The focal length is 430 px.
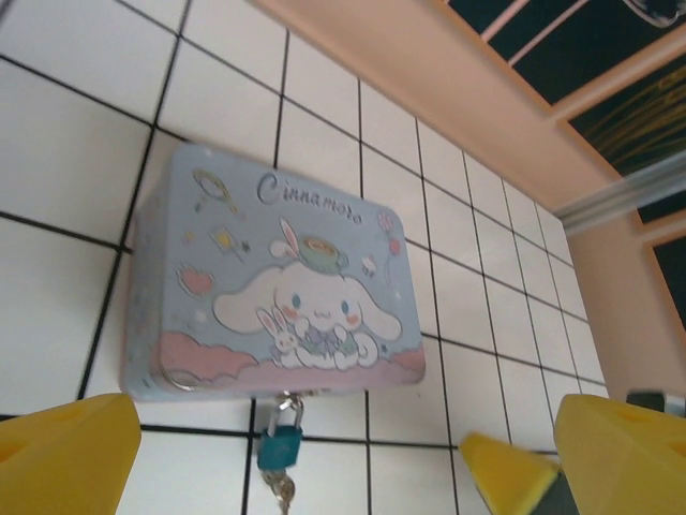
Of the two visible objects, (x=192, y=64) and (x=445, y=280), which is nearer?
(x=192, y=64)

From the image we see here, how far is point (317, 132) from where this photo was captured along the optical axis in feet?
1.37

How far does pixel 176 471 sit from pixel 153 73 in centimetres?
27.7

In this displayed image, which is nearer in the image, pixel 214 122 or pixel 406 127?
pixel 214 122

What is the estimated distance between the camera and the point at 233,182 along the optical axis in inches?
9.21

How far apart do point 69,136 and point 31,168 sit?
33 millimetres

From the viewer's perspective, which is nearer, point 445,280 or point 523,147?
point 445,280

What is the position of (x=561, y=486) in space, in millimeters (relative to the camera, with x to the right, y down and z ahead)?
(96, 99, 183)

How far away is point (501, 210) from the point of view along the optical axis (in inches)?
24.62

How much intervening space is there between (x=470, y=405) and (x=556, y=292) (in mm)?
322

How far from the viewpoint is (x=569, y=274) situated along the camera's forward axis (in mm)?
711

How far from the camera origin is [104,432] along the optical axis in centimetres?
8.2

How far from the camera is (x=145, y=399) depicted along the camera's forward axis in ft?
0.74

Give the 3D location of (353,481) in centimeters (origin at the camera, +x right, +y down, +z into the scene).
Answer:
(0.9, 15.8, 30.1)

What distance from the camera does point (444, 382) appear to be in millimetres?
404

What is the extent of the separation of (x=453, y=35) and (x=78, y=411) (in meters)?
0.54

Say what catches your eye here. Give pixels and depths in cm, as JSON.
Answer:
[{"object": "pastel cartoon-printed tin box", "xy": [279, 284], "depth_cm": 22.9}]

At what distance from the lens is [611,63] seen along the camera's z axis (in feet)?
1.74
